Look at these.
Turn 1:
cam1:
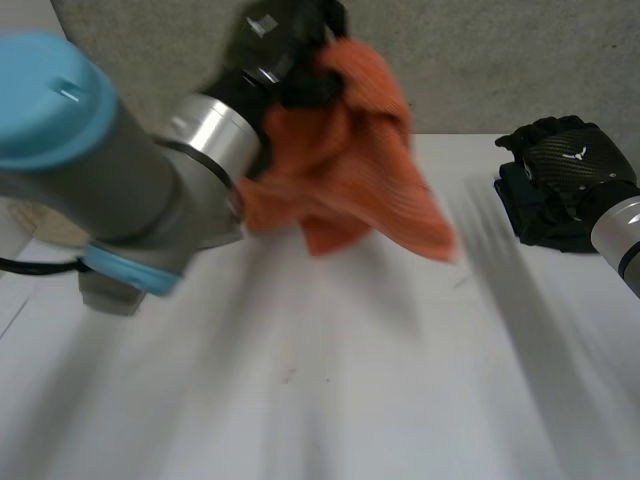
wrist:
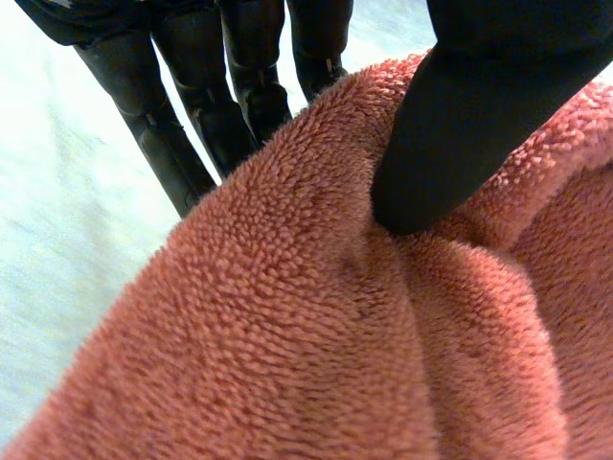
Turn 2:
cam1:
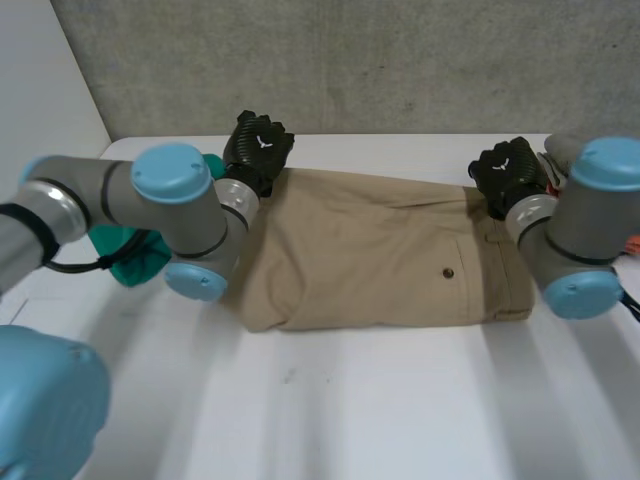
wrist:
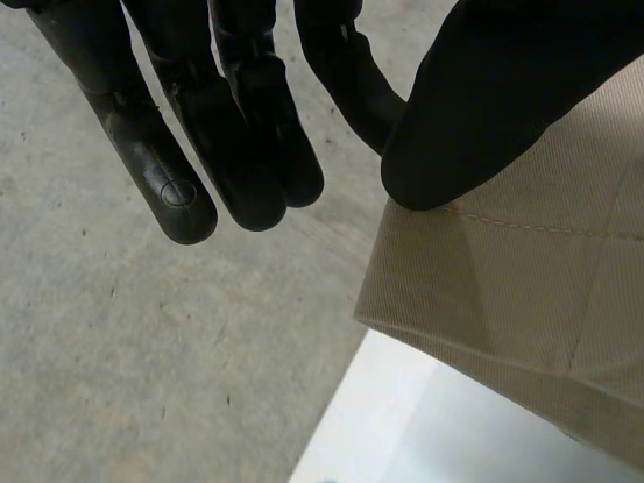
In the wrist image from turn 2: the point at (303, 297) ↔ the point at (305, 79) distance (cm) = 25.9
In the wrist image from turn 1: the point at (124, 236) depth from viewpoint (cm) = 57.9
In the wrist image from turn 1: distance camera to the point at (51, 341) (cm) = 48.6
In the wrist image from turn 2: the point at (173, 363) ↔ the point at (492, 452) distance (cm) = 32.9
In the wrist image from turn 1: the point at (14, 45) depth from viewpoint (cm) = 58.8
